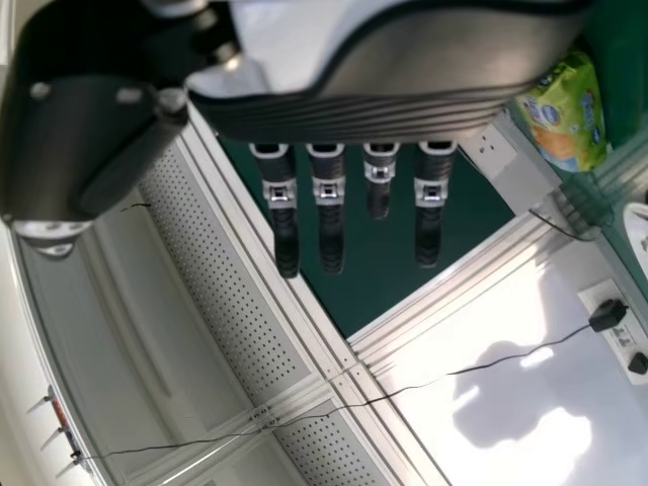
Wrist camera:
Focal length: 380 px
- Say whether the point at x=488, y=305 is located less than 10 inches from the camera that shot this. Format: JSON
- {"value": false}
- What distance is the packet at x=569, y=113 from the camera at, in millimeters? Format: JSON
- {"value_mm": 202}
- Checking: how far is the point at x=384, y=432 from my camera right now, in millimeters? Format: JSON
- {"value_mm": 818}
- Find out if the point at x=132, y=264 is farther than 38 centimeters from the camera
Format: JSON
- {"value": true}
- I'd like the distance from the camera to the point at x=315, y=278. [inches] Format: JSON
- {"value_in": 35.1}
